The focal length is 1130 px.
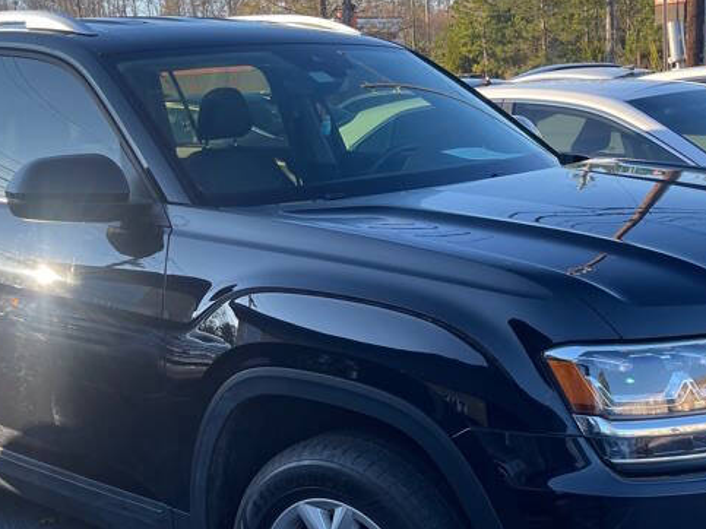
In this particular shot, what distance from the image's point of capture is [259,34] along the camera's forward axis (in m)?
4.12

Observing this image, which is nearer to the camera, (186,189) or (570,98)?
(186,189)

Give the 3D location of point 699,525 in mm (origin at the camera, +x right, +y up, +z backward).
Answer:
(713, -538, -2309)

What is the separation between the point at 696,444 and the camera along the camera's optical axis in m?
2.36

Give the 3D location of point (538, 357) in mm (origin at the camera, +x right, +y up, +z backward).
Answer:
(395, -198, -2398)

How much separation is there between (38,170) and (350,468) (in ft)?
4.08

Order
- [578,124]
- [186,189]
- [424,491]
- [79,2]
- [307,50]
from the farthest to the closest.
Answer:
[79,2] → [578,124] → [307,50] → [186,189] → [424,491]

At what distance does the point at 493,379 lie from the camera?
95.2 inches

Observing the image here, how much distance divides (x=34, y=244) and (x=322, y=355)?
123cm

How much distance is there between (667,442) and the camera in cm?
235

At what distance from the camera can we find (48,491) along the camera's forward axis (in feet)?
11.9

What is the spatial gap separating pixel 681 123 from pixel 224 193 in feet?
11.7

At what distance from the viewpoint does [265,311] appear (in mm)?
2847

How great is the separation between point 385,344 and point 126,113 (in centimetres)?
128

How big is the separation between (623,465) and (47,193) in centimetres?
173

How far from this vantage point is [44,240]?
3453mm

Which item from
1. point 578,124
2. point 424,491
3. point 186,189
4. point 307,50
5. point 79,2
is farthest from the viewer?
point 79,2

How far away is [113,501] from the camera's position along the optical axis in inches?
134

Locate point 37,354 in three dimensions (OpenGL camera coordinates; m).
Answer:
(-0.99, -0.28, -3.50)

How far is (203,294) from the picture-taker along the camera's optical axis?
9.89 ft

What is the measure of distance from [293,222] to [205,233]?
0.26 metres

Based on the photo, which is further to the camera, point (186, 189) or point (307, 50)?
point (307, 50)

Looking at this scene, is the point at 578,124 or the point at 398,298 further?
the point at 578,124
